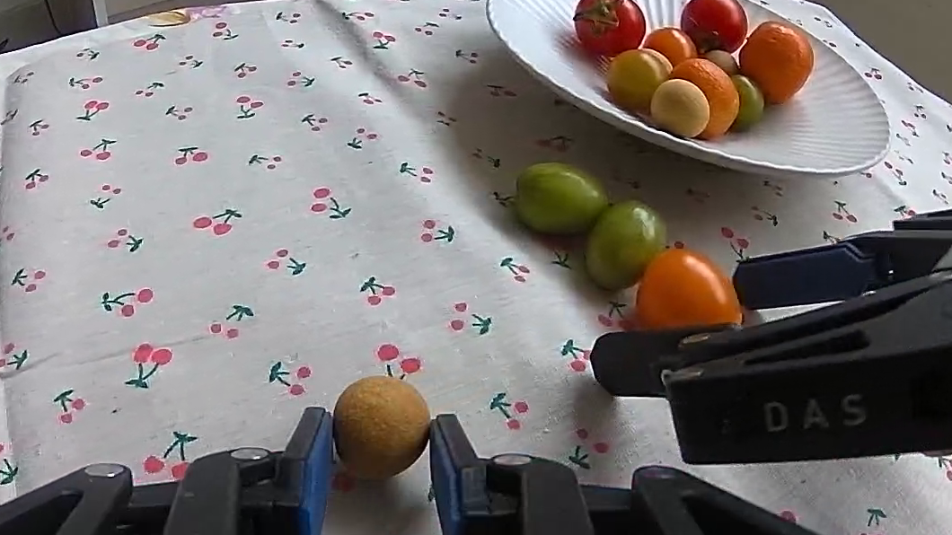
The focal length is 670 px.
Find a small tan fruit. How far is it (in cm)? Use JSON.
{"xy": [380, 428], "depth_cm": 15.0}
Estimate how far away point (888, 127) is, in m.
0.246
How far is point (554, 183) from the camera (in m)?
0.235
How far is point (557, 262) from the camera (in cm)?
23.8
